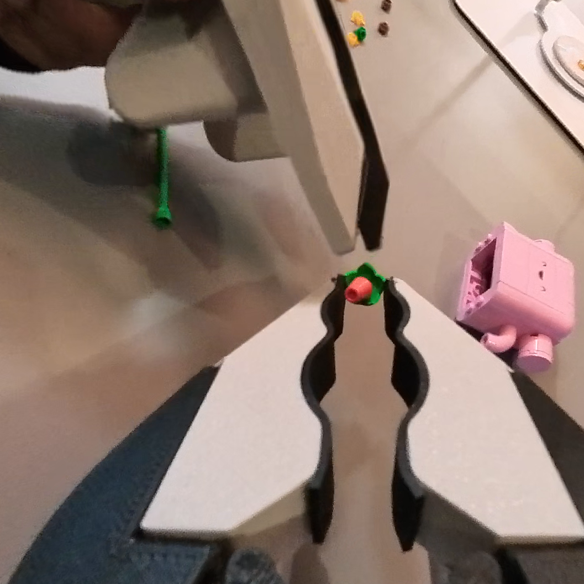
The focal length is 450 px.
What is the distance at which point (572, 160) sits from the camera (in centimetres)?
31.4

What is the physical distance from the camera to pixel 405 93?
0.29m

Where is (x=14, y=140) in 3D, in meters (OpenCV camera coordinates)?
(-0.104, -0.057, 0.199)

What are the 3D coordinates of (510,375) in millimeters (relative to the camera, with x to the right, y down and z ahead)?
(46, 18, 85)

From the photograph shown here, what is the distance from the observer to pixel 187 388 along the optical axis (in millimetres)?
93

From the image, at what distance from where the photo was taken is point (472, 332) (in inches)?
8.33

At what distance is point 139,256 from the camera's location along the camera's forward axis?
18.9cm

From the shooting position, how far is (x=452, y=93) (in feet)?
1.00

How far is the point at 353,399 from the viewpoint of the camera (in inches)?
7.16

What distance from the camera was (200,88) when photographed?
119 mm

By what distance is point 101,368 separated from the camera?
0.543ft

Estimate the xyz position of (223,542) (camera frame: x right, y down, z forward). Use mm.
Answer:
(-9, 36, 63)
